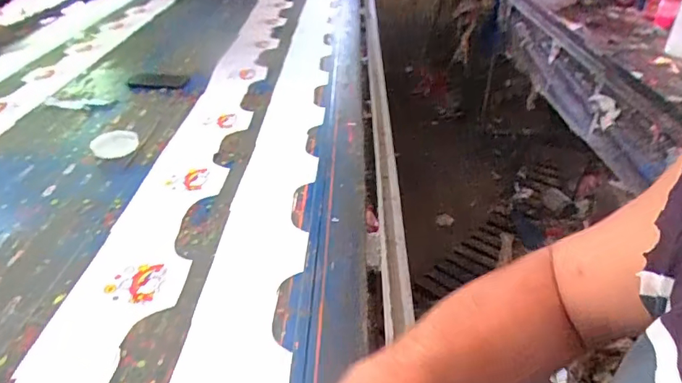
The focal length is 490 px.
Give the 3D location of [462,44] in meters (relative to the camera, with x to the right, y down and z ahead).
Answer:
(0.689, -0.836, 2.771)

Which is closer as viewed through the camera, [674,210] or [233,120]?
[674,210]

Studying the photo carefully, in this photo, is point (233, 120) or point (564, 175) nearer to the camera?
point (233, 120)

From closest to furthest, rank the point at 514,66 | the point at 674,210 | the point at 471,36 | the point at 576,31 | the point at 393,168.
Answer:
the point at 674,210, the point at 393,168, the point at 576,31, the point at 514,66, the point at 471,36

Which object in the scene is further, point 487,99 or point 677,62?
point 487,99

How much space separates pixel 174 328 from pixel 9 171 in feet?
1.957

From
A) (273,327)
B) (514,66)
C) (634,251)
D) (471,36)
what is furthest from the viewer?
(471,36)

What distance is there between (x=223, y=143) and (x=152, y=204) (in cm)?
22.3

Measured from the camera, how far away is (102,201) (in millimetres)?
860

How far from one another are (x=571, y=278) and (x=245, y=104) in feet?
3.597

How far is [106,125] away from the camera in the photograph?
112.1 centimetres

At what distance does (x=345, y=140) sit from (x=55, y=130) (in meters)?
0.645

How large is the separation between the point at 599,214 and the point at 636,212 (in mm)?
1930

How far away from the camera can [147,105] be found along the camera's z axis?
1.199 m

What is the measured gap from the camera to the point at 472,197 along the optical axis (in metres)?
2.633

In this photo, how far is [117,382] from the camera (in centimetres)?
56.2

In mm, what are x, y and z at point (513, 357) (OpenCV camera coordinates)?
(137, 132, 389)

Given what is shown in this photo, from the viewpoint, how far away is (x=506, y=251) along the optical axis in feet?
6.810

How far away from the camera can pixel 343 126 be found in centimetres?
106.7

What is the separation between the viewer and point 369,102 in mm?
1414

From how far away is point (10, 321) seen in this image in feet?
2.076

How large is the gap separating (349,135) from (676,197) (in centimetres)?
76.4

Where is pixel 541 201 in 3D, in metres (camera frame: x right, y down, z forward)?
(0.918, 0.044, 2.238)
